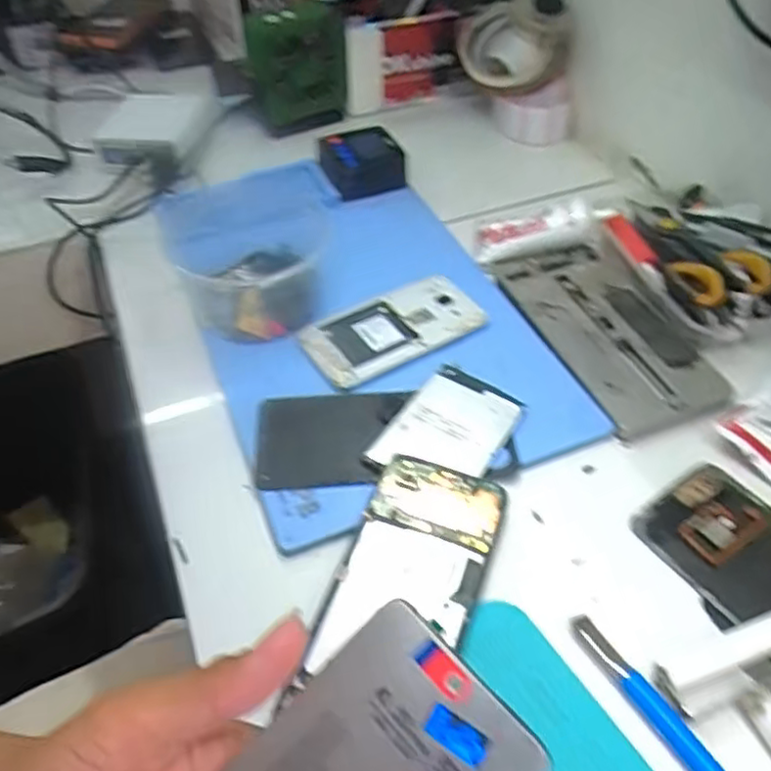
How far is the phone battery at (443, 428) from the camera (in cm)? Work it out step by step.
Opposite edges: (450, 365), (377, 469)
Actual span ≈ 7.9 cm
Span in the image = √((450 - 377)² + (469 - 365)²) = 127 px
Focal length ≈ 680 px
Depth = focal length × actual span / span in the image = 680 × 7.9 / 127 = 42.3 cm
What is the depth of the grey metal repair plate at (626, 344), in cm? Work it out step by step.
Opposite edges: (490, 267), (730, 401)
Actual span ≈ 19.8 cm
Span in the image = √((730 - 490)² + (401 - 267)²) = 275 px
Depth = focal length × actual span / span in the image = 680 × 19.8 / 275 = 49.0 cm
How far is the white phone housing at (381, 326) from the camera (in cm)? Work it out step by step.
Opposite edges: (316, 368), (469, 296)
Actual span ≈ 12.1 cm
Span in the image = √((469 - 316)² + (368 - 296)²) = 169 px
Depth = focal length × actual span / span in the image = 680 × 12.1 / 169 = 48.7 cm
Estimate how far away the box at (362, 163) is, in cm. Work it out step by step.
Opposite edges: (322, 169), (405, 153)
Actual span ≈ 7.7 cm
Span in the image = √((405 - 322)² + (169 - 153)²) = 85 px
Depth = focal length × actual span / span in the image = 680 × 7.7 / 85 = 61.6 cm
